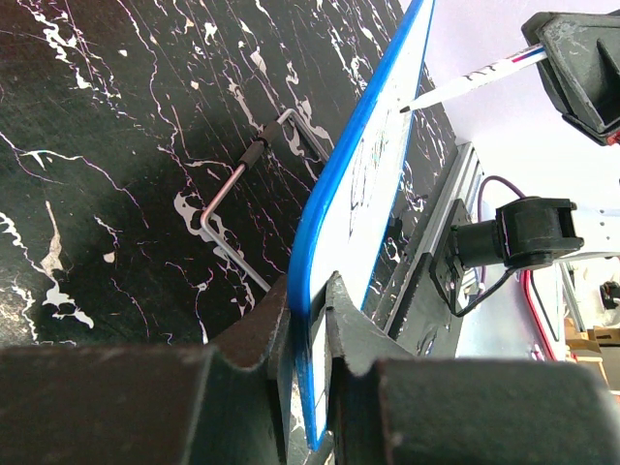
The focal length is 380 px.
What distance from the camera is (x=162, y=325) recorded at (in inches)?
8.28

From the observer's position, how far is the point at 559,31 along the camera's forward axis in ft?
0.71

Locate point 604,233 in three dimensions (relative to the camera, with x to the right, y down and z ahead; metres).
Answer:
(0.357, -0.003, 0.454)

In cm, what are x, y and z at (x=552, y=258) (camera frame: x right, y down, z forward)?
(29.4, 2.7, 45.6)

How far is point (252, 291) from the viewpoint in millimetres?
264

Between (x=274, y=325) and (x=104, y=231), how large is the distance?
145 mm

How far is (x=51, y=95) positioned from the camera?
191 mm

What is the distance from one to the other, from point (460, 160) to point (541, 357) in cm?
46.6

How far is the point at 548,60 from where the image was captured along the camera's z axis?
237 millimetres

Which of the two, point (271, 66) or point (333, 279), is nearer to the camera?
point (333, 279)

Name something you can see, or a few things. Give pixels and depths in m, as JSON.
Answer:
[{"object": "marker", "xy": [475, 77], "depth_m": 0.235}]

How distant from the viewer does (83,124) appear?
20.0cm

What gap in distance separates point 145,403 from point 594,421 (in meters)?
0.04

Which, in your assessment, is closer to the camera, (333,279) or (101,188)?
(333,279)

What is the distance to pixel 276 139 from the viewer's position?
1.041 feet

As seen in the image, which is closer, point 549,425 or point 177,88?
point 549,425

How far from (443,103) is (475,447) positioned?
2.590ft

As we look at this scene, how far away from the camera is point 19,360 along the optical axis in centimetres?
3.4
